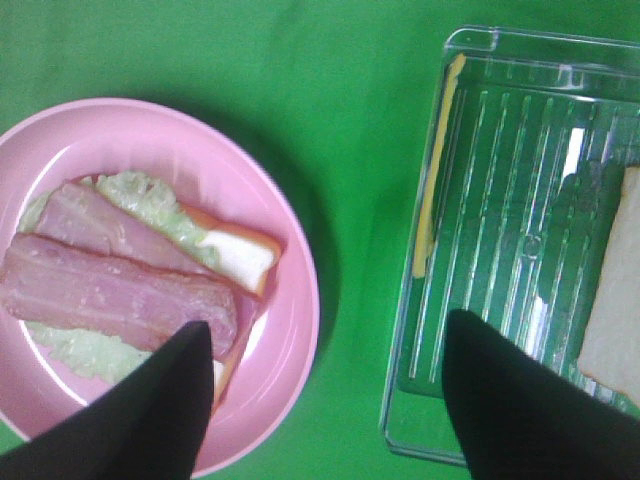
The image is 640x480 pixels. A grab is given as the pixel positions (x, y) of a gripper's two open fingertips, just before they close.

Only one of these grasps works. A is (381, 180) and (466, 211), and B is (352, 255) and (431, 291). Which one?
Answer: A

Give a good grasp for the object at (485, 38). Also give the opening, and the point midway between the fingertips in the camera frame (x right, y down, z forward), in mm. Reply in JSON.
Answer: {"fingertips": [[400, 129], [465, 152]], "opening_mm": 32, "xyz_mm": [53, -38, 236]}

